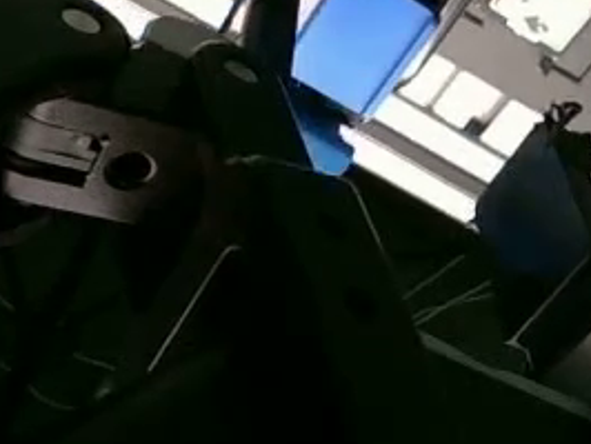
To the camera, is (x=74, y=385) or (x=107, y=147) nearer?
(x=107, y=147)

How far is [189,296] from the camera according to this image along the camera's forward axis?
0.093 metres

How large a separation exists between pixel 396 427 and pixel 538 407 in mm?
26

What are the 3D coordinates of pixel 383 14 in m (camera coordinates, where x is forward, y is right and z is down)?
(0.163, 0.017, -0.039)

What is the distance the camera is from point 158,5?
1.094 feet

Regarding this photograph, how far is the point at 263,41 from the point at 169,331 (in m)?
0.059

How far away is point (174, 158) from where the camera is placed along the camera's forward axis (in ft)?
0.337

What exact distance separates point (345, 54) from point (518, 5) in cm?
15.5

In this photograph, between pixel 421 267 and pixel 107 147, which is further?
pixel 421 267

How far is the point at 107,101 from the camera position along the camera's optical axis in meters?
0.103

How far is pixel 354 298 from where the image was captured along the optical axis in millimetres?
81

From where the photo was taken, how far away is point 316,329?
76 millimetres

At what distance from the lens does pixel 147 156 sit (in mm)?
102

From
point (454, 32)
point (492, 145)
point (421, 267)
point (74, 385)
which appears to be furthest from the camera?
point (74, 385)

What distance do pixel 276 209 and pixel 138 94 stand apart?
2.9cm

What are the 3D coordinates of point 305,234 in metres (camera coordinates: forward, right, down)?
(0.085, 0.001, 0.001)

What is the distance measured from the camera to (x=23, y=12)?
0.101m

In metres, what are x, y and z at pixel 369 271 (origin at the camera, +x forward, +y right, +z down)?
(0.085, 0.007, 0.005)

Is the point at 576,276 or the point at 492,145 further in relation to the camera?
the point at 492,145

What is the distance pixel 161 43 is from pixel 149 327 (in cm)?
3.9

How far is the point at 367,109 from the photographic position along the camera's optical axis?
174mm

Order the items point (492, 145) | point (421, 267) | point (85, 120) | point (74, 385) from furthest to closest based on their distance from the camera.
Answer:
point (74, 385)
point (421, 267)
point (492, 145)
point (85, 120)
